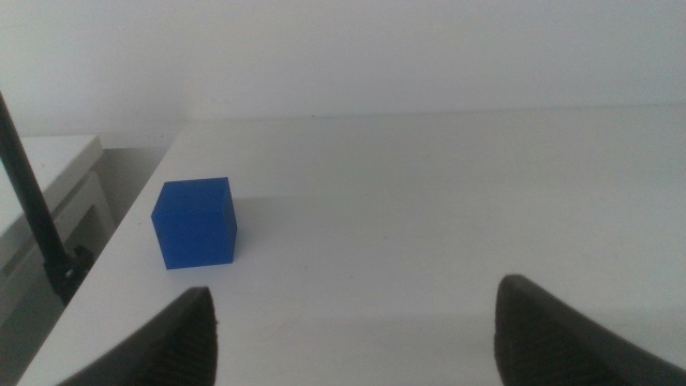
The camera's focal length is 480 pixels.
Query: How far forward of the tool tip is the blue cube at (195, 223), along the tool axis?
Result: 23cm
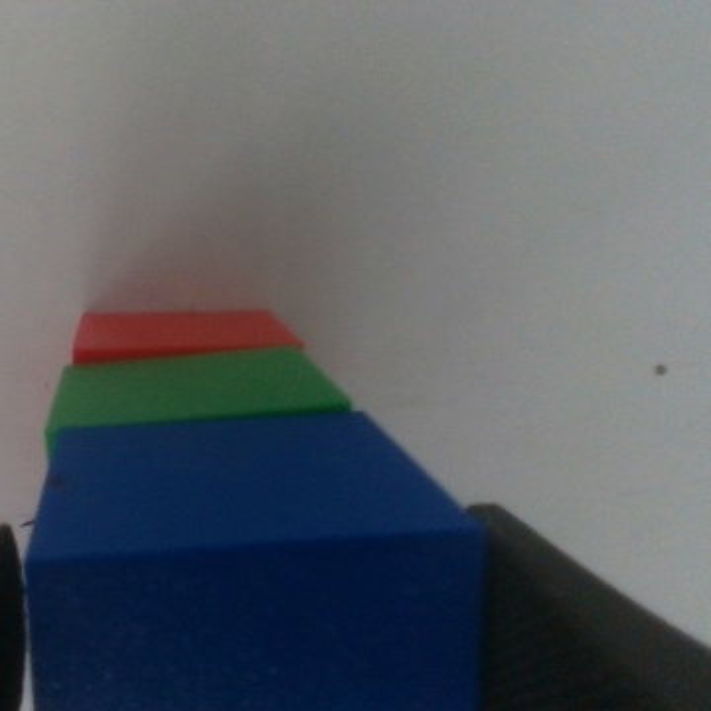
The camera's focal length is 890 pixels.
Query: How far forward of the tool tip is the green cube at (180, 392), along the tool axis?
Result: 7cm
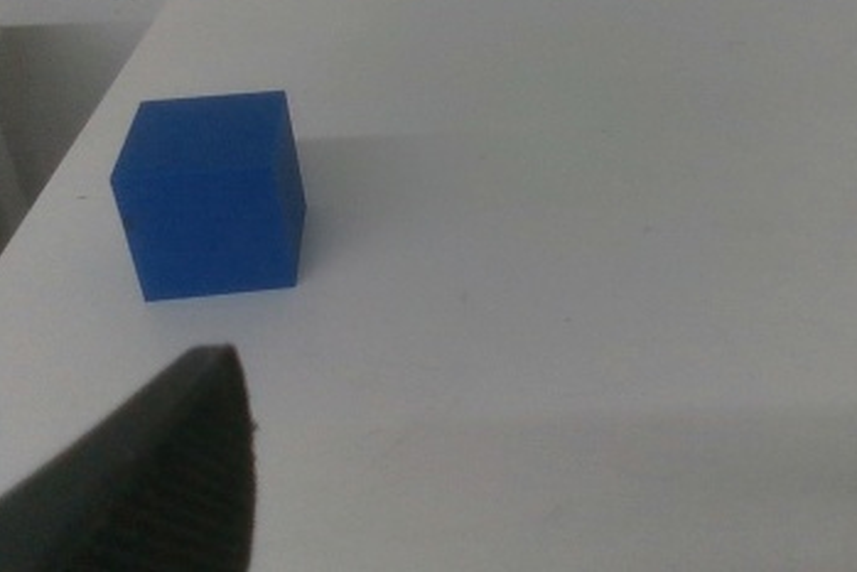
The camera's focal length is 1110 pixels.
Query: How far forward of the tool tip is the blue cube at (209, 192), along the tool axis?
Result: 23cm
